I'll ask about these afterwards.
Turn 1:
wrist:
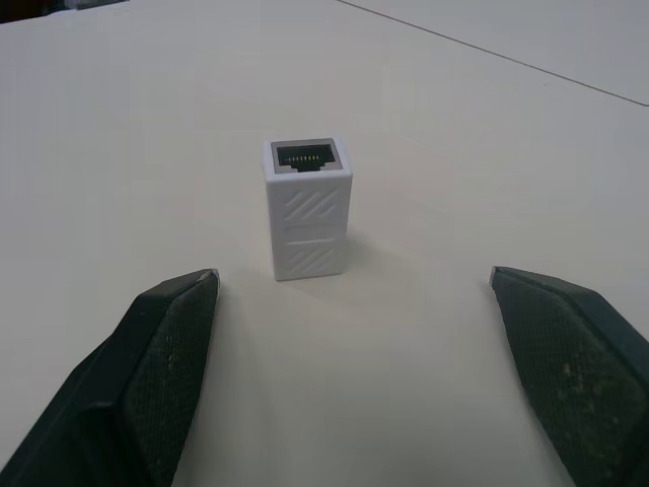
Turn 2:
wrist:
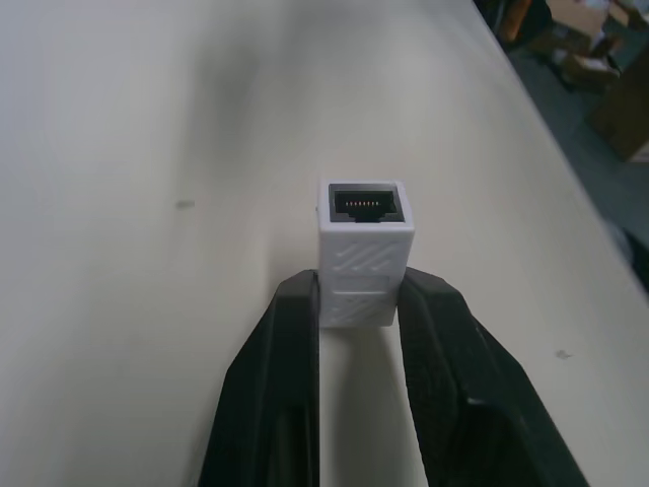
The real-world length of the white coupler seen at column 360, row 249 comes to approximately 36 mm.
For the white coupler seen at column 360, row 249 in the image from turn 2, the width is 19 mm.
